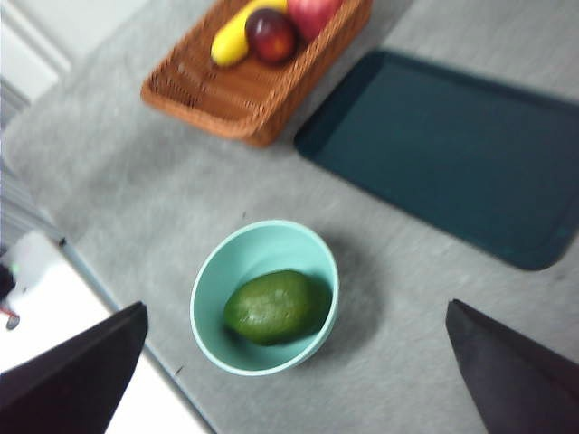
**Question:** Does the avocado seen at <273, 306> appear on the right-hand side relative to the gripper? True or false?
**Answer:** false

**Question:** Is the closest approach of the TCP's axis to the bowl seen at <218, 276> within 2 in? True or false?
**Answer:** false

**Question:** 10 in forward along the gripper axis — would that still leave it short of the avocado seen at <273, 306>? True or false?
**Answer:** false

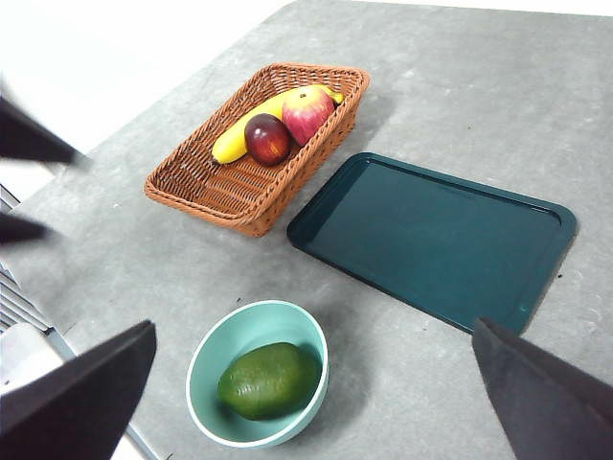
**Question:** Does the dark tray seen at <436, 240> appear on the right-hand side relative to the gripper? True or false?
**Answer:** true

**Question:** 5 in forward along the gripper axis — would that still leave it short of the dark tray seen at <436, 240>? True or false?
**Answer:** true

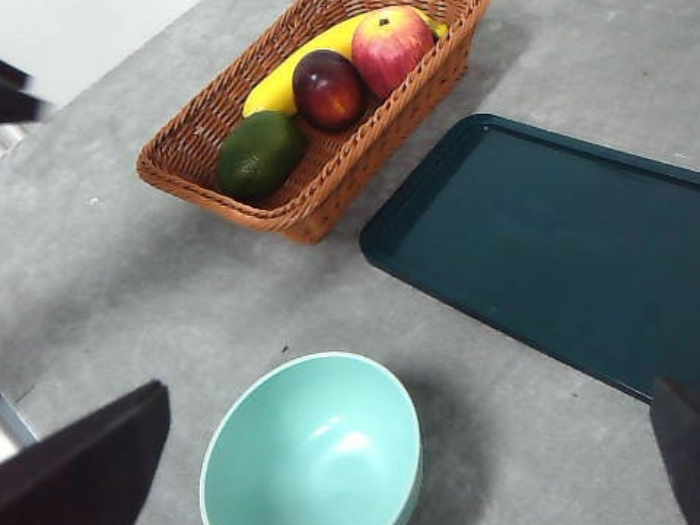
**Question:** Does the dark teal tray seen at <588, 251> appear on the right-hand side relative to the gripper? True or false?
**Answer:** true

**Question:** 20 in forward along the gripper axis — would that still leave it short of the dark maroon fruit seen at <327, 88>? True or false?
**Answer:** false

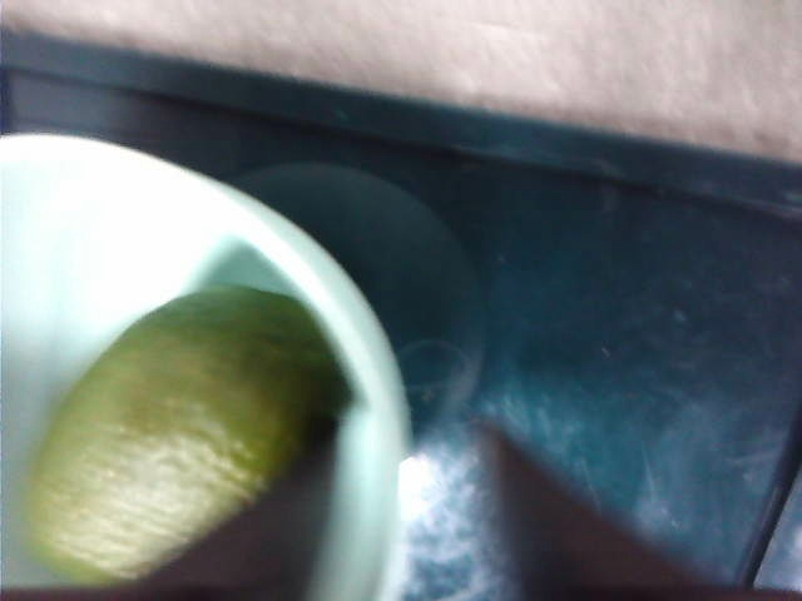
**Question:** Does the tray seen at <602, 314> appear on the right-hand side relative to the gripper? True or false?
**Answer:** true

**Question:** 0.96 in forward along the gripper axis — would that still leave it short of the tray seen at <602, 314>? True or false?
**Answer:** false

